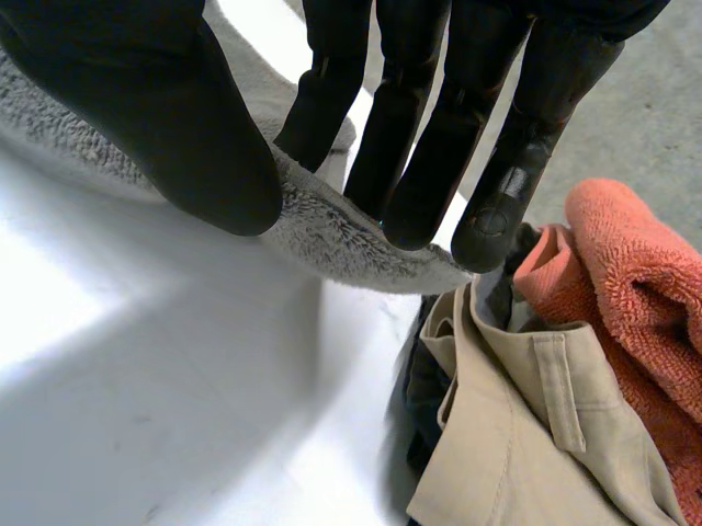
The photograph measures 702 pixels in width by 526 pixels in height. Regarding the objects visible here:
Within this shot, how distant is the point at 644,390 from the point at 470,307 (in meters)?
0.09

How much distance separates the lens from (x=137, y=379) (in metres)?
0.18

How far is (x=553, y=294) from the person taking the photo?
217 mm

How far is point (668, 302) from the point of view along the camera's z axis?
0.18 m

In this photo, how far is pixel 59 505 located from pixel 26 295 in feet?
0.27

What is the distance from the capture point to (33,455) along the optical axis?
0.14 meters

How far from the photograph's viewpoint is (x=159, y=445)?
0.17 metres

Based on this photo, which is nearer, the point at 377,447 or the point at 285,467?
the point at 285,467

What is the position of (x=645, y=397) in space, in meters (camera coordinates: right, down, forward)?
(0.142, 0.066, 0.204)

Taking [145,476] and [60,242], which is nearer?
[145,476]

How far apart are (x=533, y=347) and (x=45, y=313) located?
0.21 m

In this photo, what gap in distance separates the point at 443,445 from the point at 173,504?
4.37 inches

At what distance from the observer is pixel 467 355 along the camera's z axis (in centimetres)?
21.6

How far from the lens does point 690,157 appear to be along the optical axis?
53.2 cm

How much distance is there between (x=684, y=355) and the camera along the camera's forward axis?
186 millimetres

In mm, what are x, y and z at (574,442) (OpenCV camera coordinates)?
(106, 85, 199)

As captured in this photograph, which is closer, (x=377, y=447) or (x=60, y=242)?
(x=60, y=242)
